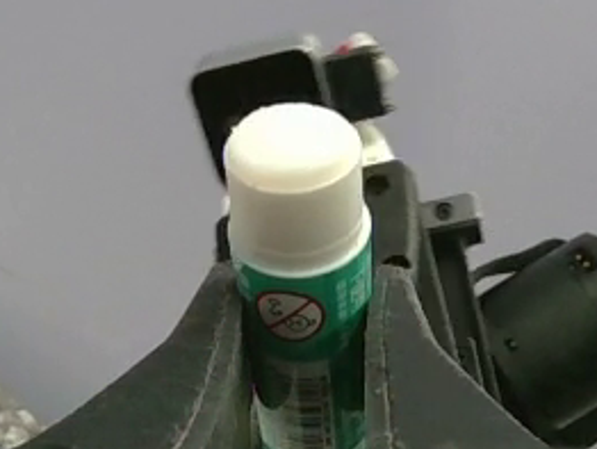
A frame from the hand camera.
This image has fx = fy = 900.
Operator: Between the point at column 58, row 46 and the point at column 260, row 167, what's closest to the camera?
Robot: point at column 260, row 167
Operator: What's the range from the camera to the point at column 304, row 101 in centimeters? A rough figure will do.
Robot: 28
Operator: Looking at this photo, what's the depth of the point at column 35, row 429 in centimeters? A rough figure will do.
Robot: 85
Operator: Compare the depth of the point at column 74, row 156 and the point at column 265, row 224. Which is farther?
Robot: point at column 74, row 156
